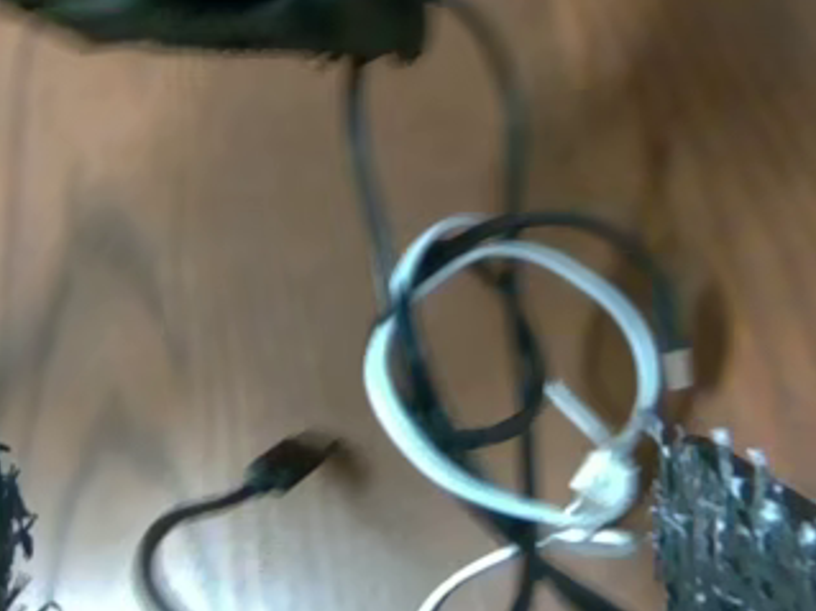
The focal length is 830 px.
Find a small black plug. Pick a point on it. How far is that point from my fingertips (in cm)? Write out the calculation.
Where the fingertips would meet: pixel (315, 523), depth ~ 9.5 cm
Small black plug: pixel (300, 453), depth ~ 29.9 cm
Ahead = object depth - fingertip depth = 29.9 - 9.5 = 20.4 cm
Right of the fingertips ~ -0.6 cm
Down from the fingertips ~ 5.0 cm
Distance = sqrt(ahead**2 + right**2 + down**2) = sqrt(20.4**2 + (-0.6)**2 + 5.0**2) = 21.0 cm
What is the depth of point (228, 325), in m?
0.329
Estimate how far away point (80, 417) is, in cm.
32.8
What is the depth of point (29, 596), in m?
0.302
